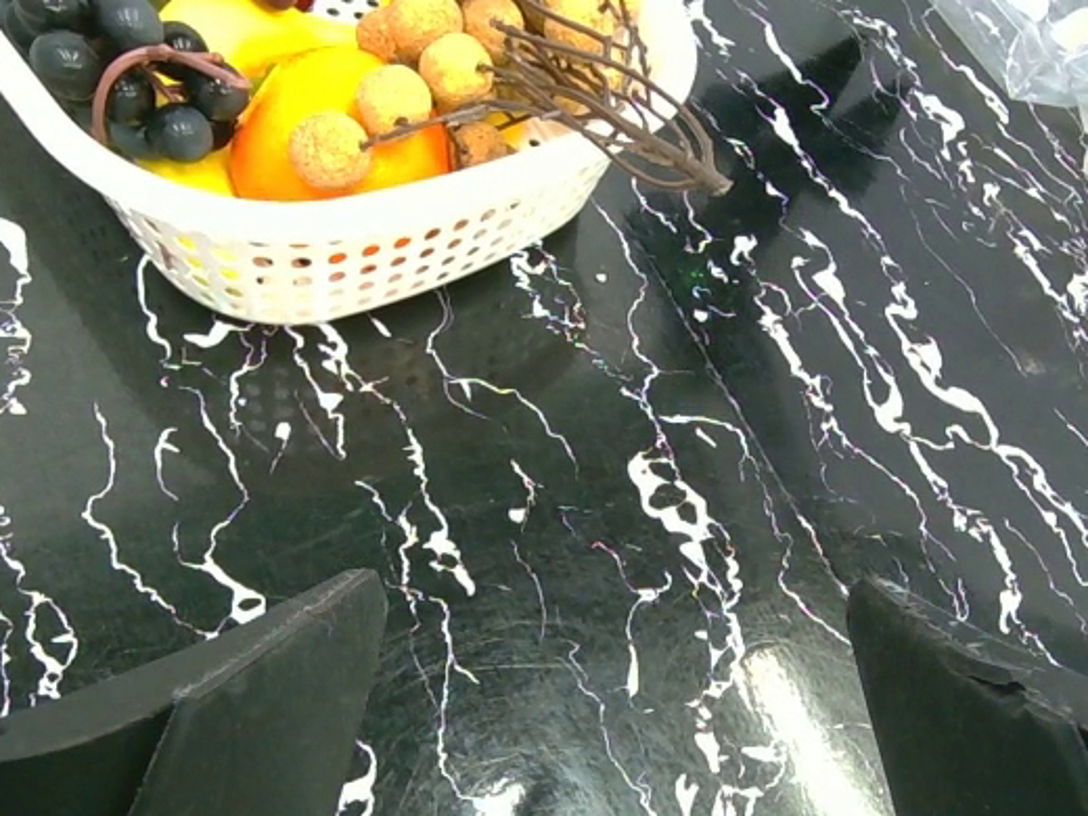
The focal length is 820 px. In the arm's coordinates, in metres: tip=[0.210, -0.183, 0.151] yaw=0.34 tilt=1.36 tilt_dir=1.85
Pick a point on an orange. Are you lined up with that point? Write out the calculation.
Orange: at (319, 80)
Going straight down, the gripper lands at: (497, 745)
Offset right in the picture ≈ -0.087 m
Offset up in the picture ≈ 0.191 m
Picture right, in the arm's axes = (cos(yaw), sin(yaw)) = (cos(0.34), sin(0.34)) = (0.943, 0.333)
Picture up, in the arm's axes = (-sin(yaw), cos(yaw)) = (-0.333, 0.943)
Move = offset right × picture right + offset up × picture up = -0.087 × (0.943, 0.333) + 0.191 × (-0.333, 0.943) = (-0.146, 0.151) m
Target = tip + move = (0.210, -0.183) + (-0.146, 0.151) = (0.064, -0.032) m
Length of the move = √((-0.146)² + 0.151²) = 0.210 m
Lined up (within 0.02 m)? 0.210 ≥ 0.02, so no
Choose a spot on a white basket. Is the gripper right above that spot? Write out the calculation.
White basket: at (319, 260)
Going straight down, the gripper lands at: (497, 745)
Offset right in the picture ≈ -0.078 m
Offset up in the picture ≈ 0.137 m
Picture right, in the arm's axes = (cos(yaw), sin(yaw)) = (cos(0.34), sin(0.34)) = (0.943, 0.333)
Picture up, in the arm's axes = (-sin(yaw), cos(yaw)) = (-0.333, 0.943)
Move = offset right × picture right + offset up × picture up = -0.078 × (0.943, 0.333) + 0.137 × (-0.333, 0.943) = (-0.119, 0.103) m
Target = tip + move = (0.210, -0.183) + (-0.119, 0.103) = (0.091, -0.080) m
Length of the move = √((-0.119)² + 0.103²) = 0.157 m
Lined up (within 0.02 m)? 0.157 ≥ 0.02, so no
